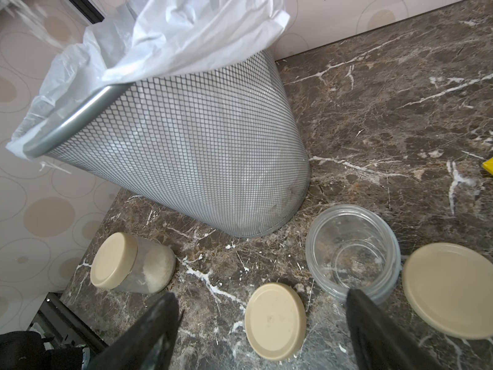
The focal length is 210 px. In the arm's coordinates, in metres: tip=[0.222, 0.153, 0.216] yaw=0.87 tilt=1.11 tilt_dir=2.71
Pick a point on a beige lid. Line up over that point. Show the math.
Beige lid: at (114, 258)
Spot straight below the gripper: (344, 320)
Gap right in the image ≈ -0.315 m
Gap up in the image ≈ 0.076 m
Image right, in the arm's axes = (cos(yaw), sin(yaw)) = (cos(0.87), sin(0.87)) = (0.645, 0.764)
Image up, in the arm's axes = (-sin(yaw), cos(yaw)) = (-0.764, 0.645)
Move = gap right × image right + gap up × image up = -0.315 × (0.645, 0.764) + 0.076 × (-0.764, 0.645) = (-0.261, -0.192) m
New position = tip + move = (0.222, 0.153) + (-0.261, -0.192) = (-0.039, -0.039) m
Length of the move = √((-0.261)² + (-0.192)²) = 0.324 m
Lined up before the move (within 0.02 m)? 0.324 ≥ 0.02, so no
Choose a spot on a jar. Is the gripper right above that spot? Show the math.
Jar: at (132, 265)
Spot straight below the gripper: (344, 320)
Gap right in the image ≈ -0.296 m
Gap up in the image ≈ 0.068 m
Image right, in the arm's axes = (cos(yaw), sin(yaw)) = (cos(0.87), sin(0.87)) = (0.645, 0.764)
Image up, in the arm's axes = (-sin(yaw), cos(yaw)) = (-0.764, 0.645)
Move = gap right × image right + gap up × image up = -0.296 × (0.645, 0.764) + 0.068 × (-0.764, 0.645) = (-0.243, -0.182) m
New position = tip + move = (0.222, 0.153) + (-0.243, -0.182) = (-0.021, -0.029) m
Length of the move = √((-0.243)² + (-0.182)²) = 0.304 m
Lined up (within 0.02 m)? 0.304 ≥ 0.02, so no
